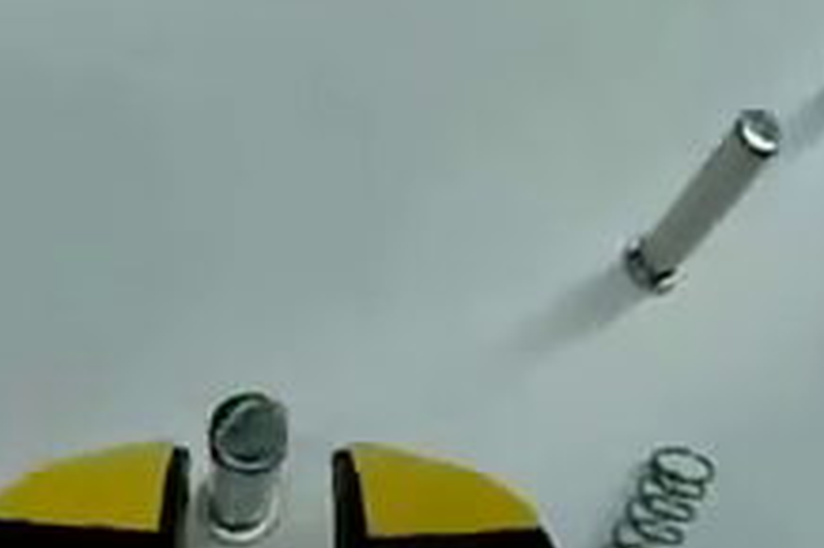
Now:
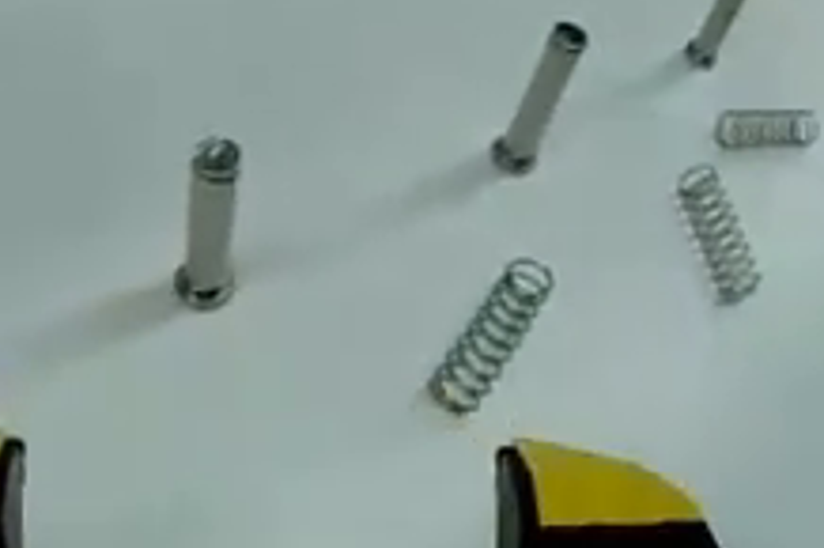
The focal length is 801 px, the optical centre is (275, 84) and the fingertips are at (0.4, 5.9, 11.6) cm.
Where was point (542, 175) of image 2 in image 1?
[685, 287]
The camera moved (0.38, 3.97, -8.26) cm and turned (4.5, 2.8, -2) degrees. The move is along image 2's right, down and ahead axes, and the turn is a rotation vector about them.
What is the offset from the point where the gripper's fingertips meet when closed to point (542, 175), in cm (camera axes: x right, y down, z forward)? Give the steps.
Same point in image 1: (685, 287)
Lens distortion: too large to triangulate
Depth ≈ 27.1 cm
Right of the camera ≈ 9.4 cm
Down from the camera ≈ 3.2 cm
Offset = (right, down, depth) − fingertips = (9.4, 3.2, 27.1) − (0.4, 5.9, 11.6) = (9.0, -2.7, 15.5) cm
Would closing now pinch that exact spot? no
